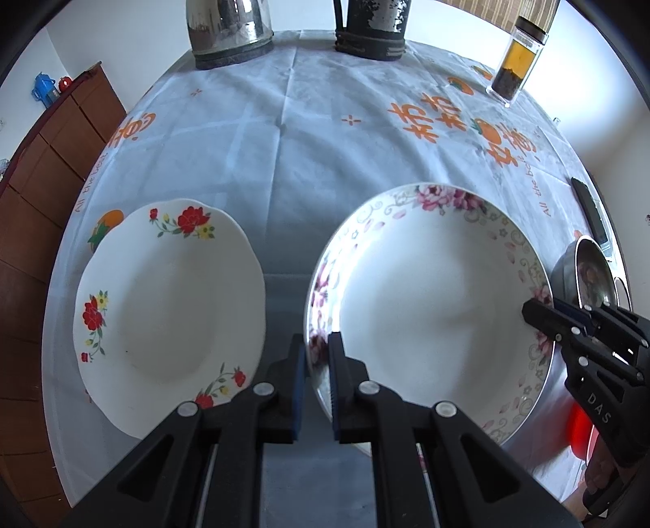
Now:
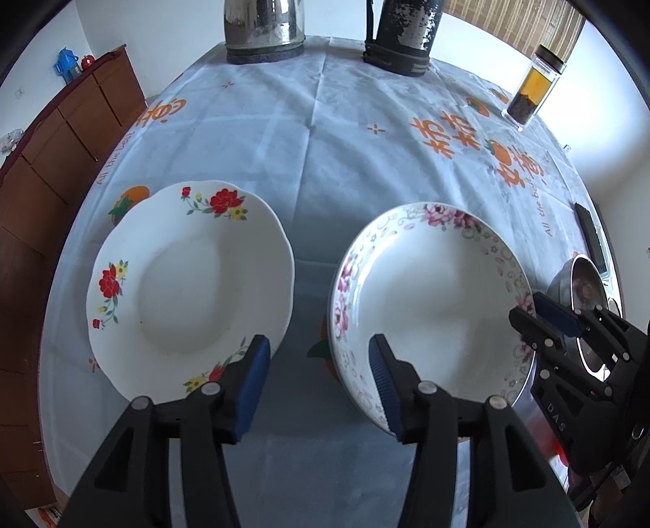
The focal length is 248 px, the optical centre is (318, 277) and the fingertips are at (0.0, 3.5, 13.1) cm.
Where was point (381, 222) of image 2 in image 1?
[363, 215]
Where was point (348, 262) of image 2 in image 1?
[323, 269]
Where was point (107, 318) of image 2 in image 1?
[94, 351]
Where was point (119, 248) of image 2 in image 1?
[98, 278]
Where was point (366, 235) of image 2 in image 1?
[344, 233]
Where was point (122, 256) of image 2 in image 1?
[101, 286]
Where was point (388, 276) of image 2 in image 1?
[377, 278]
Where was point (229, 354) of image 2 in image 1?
[210, 381]
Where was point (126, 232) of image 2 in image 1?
[103, 260]
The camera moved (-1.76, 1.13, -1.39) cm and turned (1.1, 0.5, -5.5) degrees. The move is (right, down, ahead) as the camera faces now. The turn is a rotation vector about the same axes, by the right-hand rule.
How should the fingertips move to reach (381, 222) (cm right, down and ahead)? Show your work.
Match in image 1: (363, 215)
Lens distortion: too large to triangulate
Estimated depth ≈ 16.5 cm
Right of the camera ≈ 4.4 cm
Down from the camera ≈ -3.8 cm
Offset = (right, down, depth) - fingertips = (4.4, -3.8, 16.5) - (0.0, 3.5, 13.1) = (4.4, -7.3, 3.4) cm
Would closing now pinch that exact spot? no
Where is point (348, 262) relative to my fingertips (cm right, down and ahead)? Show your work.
Match in image 1: (323, 269)
Lens distortion: small
Corrected for the turn = (323, 269) rotated by (-1.1, -0.5, 5.5) degrees = (321, 274)
Shift in x = 321 - 348 = -27 px
Pixels from centre = 321 - 318 = 3 px
Depth = (focal length · move right - pixels from centre · move ahead) / shift = (248 · (-1.76) - 3 · (-1.39)) / (-27) = (-436.48 - (-4.17)) / (-27) = -432.31 / (-27) = 16.0 cm
Right of the camera = (x - centre x) · depth / focal length = (348 - 318) · 16.0 / 248 = 1.9 cm
Down from the camera = (y - centre y) · depth / focal length = (262 - 277) · 16.0 / 248 = -1.0 cm
Offset = (right, down, depth) - fingertips = (1.9, -1.0, 16.0) - (0.0, 3.5, 13.1) = (1.9, -4.5, 2.9) cm
Would closing now pinch that exact spot? no
